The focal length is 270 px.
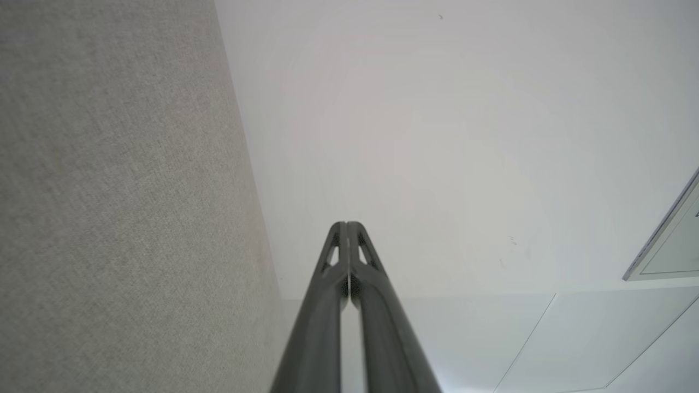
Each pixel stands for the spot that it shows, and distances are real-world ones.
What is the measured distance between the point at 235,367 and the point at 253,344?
5.9 centimetres

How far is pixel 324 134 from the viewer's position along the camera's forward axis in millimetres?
593

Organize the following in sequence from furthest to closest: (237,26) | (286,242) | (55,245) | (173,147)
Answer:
(286,242) > (237,26) > (173,147) > (55,245)

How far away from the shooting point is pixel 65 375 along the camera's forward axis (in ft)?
0.444

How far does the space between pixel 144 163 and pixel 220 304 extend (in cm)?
17.8

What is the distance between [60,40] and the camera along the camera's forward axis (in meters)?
0.137

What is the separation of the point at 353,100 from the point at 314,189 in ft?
0.759

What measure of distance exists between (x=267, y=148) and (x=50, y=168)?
0.490 metres

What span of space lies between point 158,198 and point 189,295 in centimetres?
9.4

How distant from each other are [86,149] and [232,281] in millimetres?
220

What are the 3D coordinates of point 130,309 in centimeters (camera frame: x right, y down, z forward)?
(-14.8, 8.4, 17.7)

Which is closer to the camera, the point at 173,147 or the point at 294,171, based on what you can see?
the point at 173,147

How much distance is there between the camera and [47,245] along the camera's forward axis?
129mm

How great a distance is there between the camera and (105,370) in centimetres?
15.9

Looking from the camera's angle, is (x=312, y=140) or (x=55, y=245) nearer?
(x=55, y=245)

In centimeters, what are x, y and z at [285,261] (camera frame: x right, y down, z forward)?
(-18.4, 21.7, 78.8)

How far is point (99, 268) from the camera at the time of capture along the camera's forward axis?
15.7cm

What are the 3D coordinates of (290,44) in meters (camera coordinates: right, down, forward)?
(-0.109, -0.270, 0.511)

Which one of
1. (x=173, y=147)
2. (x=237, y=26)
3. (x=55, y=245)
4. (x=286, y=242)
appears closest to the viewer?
(x=55, y=245)

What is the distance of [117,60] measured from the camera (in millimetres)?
174

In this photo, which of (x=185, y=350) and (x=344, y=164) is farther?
(x=344, y=164)

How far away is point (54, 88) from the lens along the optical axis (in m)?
0.134

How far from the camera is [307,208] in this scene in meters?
0.689
